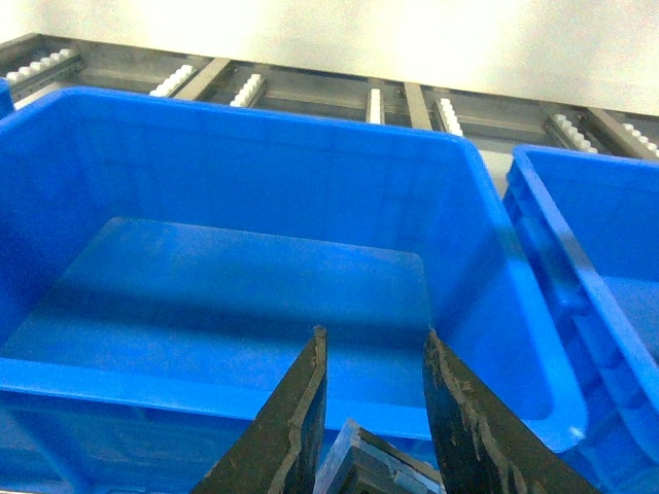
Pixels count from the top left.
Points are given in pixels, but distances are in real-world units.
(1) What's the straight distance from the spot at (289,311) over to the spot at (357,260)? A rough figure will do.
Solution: About 110 mm.
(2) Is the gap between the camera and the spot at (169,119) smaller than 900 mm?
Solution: Yes.
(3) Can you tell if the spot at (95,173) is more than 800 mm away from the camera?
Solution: No.
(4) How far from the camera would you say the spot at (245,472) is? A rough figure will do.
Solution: About 62 mm.
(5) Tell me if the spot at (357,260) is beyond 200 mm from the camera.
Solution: Yes.
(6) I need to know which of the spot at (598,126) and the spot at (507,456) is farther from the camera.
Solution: The spot at (598,126).
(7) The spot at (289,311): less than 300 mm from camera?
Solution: No.
